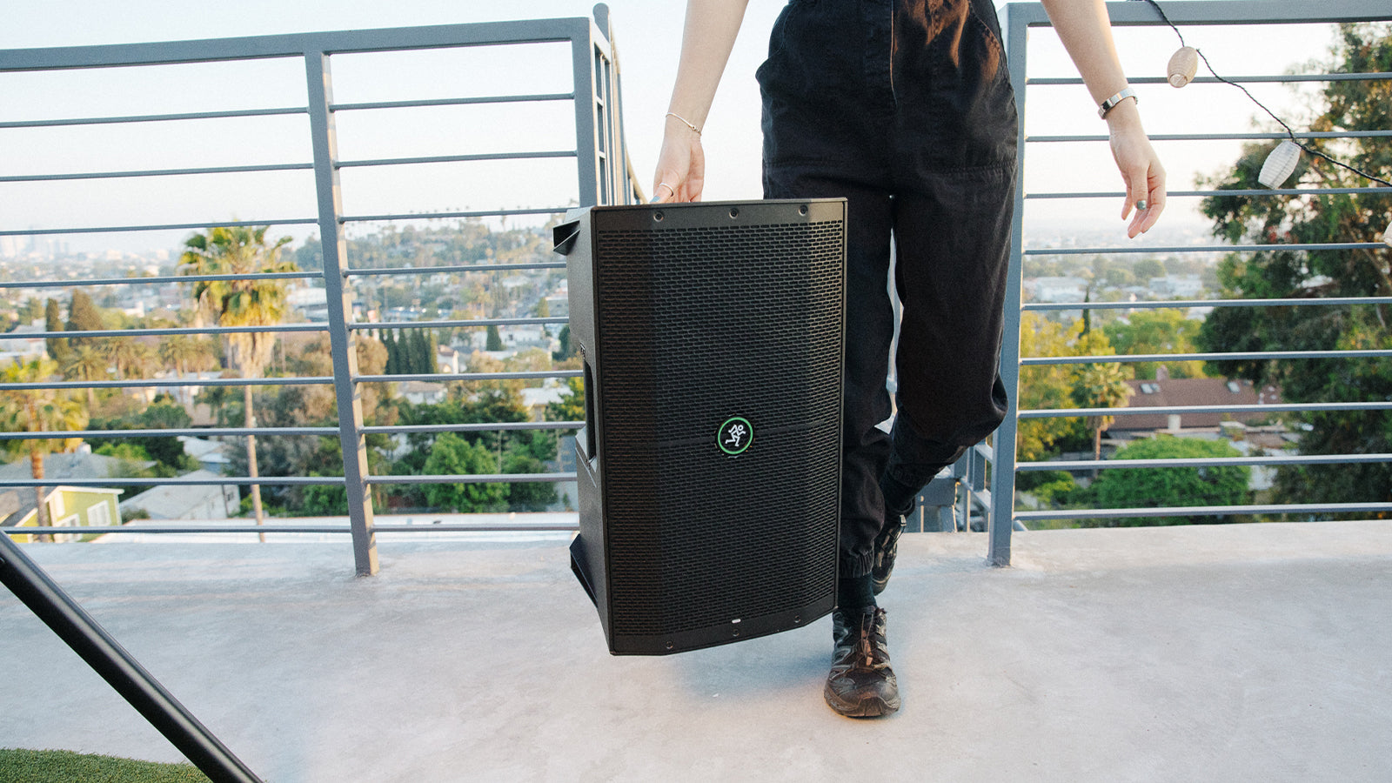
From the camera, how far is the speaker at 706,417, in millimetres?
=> Estimated at 1262 millimetres.
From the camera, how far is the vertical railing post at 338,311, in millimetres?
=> Estimated at 2091 millimetres.
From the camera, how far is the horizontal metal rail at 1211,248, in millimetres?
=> Estimated at 2141 millimetres.
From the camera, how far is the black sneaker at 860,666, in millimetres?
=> Estimated at 1578 millimetres.
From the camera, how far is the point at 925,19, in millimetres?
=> Estimated at 1423 millimetres.
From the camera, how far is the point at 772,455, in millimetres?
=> Estimated at 1308 millimetres.
